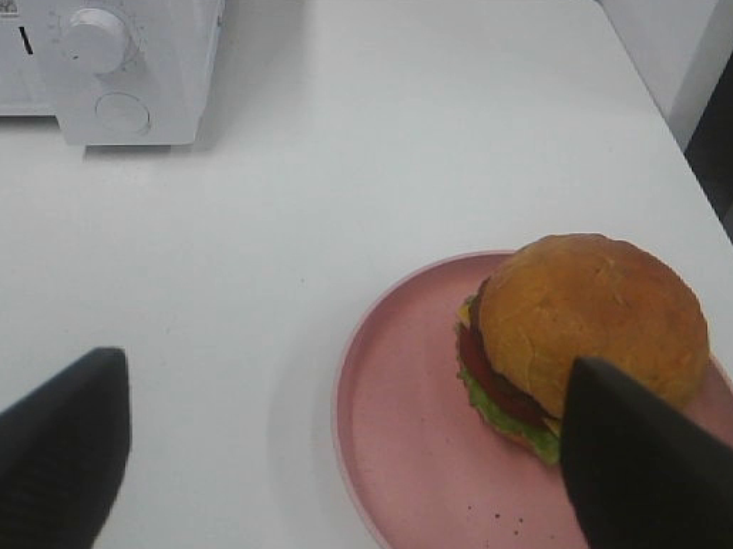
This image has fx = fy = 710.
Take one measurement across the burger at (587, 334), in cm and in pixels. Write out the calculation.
Actual size ≈ 11.6 cm
Endpoints: (467, 387), (691, 289)
Size in pixels = sqrt((691 - 467)^2 + (387 - 289)^2) = 244 px
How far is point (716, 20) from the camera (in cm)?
51.8
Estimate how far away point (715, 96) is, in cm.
57.0
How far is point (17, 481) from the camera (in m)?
0.08
